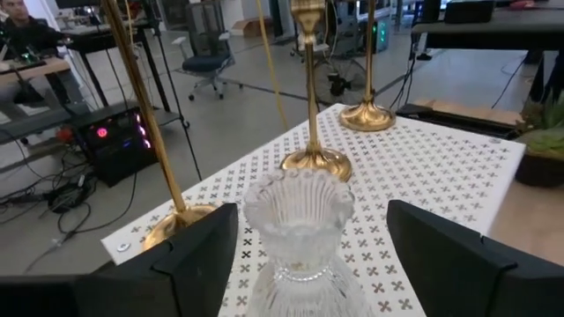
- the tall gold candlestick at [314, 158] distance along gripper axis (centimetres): 14.2
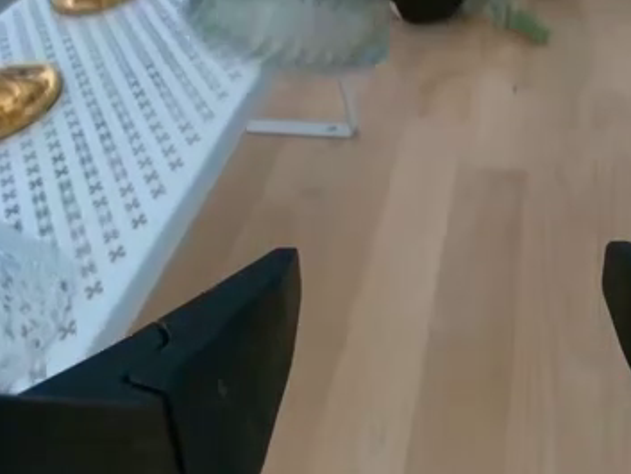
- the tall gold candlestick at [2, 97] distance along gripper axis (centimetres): 18.2
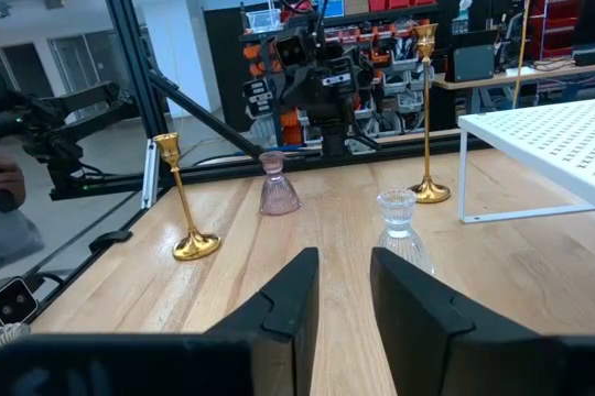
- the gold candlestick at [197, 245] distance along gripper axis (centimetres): 33.3
